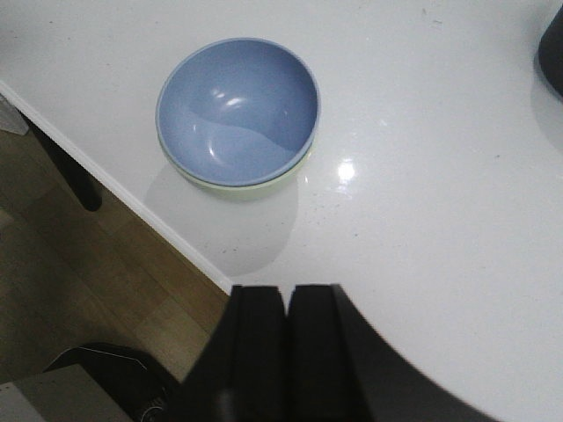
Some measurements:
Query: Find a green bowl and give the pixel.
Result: (245, 186)
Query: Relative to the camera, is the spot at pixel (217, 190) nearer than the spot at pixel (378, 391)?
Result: No.
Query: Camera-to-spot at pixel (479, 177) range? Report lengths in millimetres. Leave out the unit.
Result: 413
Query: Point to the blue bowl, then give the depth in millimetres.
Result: (237, 109), 414 mm
